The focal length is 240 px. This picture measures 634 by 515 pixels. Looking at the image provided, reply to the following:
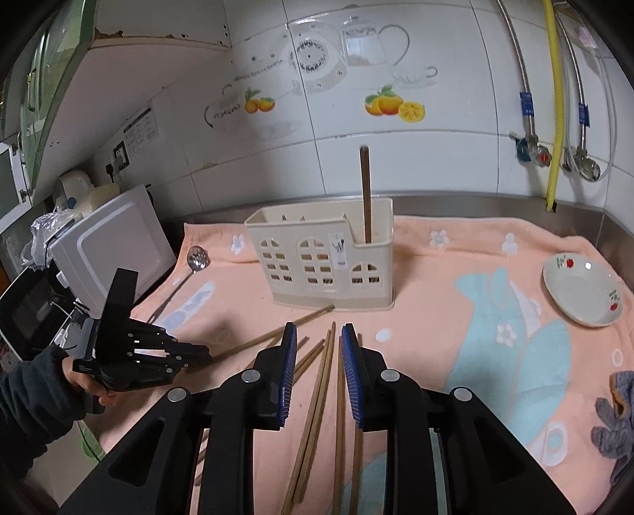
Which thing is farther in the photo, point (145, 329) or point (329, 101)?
point (329, 101)

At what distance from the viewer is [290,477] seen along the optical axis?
0.168 m

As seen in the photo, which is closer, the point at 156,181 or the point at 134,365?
the point at 134,365

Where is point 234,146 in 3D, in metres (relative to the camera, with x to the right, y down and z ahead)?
(-0.171, -0.257, 0.443)

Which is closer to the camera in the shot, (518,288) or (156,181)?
(518,288)

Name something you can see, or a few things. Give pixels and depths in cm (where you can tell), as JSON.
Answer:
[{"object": "wooden chopstick", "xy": [274, 335], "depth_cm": 33.5}, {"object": "cream utensil holder", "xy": [317, 258], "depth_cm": 31.1}, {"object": "slotted metal spoon", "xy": [196, 258], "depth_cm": 54.7}, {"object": "white appliance", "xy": [115, 246], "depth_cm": 41.3}, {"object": "grey cloth", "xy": [613, 420]}, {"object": "small plate", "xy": [578, 293]}]

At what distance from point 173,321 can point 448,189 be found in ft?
1.848

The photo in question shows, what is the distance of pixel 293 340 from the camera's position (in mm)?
110

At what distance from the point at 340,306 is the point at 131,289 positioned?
27.1 centimetres

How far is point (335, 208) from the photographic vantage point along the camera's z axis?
0.330 meters

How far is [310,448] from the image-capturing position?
0.192m

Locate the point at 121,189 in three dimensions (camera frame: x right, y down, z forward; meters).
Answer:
(-0.686, -0.285, 0.622)

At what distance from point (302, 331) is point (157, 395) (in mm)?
242

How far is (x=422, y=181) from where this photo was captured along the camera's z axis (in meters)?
0.380

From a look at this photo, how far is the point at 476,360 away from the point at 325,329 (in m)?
0.204

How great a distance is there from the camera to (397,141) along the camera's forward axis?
0.354 metres

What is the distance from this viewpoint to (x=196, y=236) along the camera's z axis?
0.553 metres

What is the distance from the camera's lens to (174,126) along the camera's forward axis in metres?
0.442
